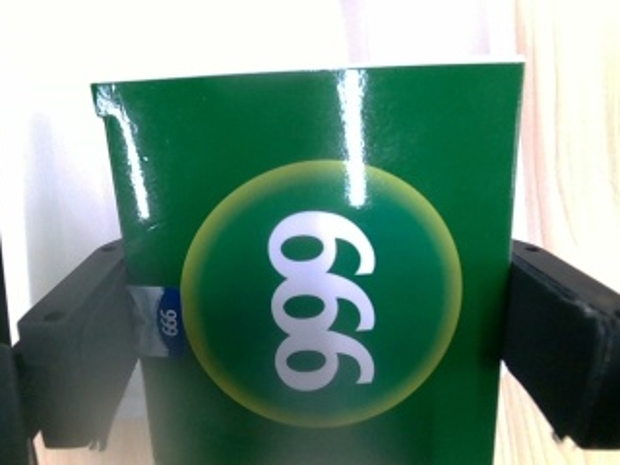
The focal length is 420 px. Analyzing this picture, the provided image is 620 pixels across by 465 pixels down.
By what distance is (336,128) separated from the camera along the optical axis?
0.074m

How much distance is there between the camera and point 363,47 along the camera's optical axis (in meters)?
0.278

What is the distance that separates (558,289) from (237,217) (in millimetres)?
58

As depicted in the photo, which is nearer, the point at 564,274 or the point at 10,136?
the point at 564,274

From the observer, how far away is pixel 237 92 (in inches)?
2.83

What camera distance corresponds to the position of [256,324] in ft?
0.267

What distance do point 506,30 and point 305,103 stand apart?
27.2 cm

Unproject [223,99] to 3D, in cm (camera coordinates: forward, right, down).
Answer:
(7.2, -1.5, -2.3)

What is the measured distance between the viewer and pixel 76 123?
0.849 ft

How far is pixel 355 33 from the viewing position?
277 mm

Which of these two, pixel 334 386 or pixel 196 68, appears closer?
pixel 334 386

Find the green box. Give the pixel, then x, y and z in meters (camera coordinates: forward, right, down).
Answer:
(322, 262), at (0.079, 0.002, 0.006)

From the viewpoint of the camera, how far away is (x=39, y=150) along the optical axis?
25.7cm

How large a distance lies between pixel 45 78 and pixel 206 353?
26.0 centimetres

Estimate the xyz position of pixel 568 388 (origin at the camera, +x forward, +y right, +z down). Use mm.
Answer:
(74, 43, 26)

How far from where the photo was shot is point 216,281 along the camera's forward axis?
0.261 ft
